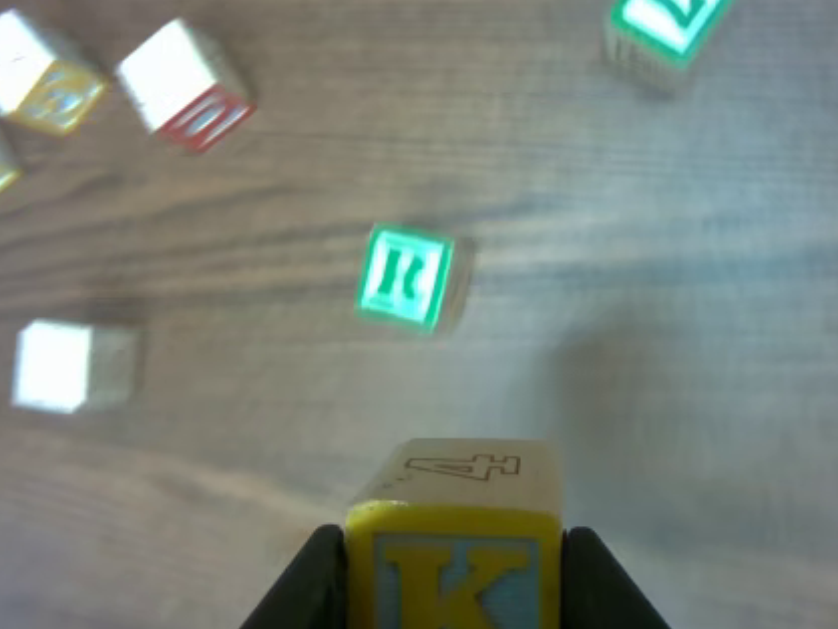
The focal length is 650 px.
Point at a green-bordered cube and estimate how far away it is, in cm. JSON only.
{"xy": [412, 274], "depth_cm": 21.9}
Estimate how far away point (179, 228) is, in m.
0.272
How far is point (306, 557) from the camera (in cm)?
8.1
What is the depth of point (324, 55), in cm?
25.7
